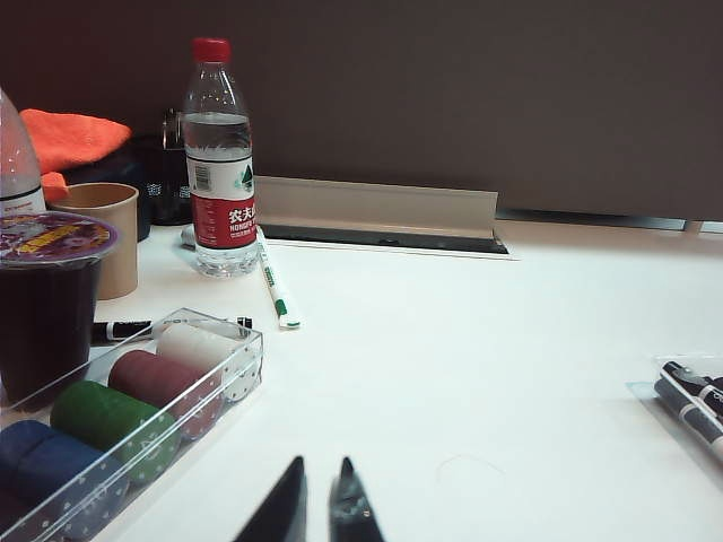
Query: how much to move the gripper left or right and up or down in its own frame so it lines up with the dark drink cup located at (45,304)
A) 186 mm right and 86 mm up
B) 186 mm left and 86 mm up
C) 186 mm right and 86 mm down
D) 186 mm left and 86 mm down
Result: D)
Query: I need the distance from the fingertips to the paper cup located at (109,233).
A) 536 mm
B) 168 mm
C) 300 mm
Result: C)
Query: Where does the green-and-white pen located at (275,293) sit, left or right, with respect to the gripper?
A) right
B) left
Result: B)
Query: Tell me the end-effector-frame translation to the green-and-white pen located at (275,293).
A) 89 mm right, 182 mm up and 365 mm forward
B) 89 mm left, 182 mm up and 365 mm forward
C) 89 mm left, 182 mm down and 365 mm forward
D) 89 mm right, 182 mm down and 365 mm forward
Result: C)
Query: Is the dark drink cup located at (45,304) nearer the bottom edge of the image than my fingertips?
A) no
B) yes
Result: A)
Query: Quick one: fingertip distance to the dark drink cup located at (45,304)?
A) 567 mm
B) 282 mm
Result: B)
